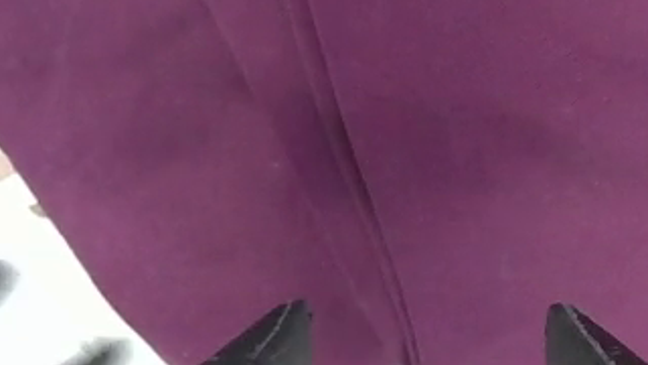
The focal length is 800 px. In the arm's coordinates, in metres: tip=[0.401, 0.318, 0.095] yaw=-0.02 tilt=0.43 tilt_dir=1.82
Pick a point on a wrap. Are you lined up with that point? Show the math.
Wrap: at (580, 29)
Going straight down, the gripper lands at: (456, 189)
Gap right in the image ~ 0.028 m
Gap up in the image ~ 0.042 m
Image right, in the arm's axes = (cos(yaw), sin(yaw)) = (cos(-0.02), sin(-0.02)) = (1.000, -0.020)
Image up, in the arm's axes = (-sin(yaw), cos(yaw)) = (0.020, 1.000)
Move = gap right * image right + gap up * image up = 0.028 * (1.000, -0.020) + 0.042 * (0.020, 1.000) = (0.029, 0.041) m
Target = tip + move = (0.401, 0.318) + (0.029, 0.041) = (0.430, 0.359) m
Distance to move = sqrt(0.029**2 + 0.041**2) = 0.050 m
Lined up (within 0.02 m)? 0.050 >= 0.02, so no
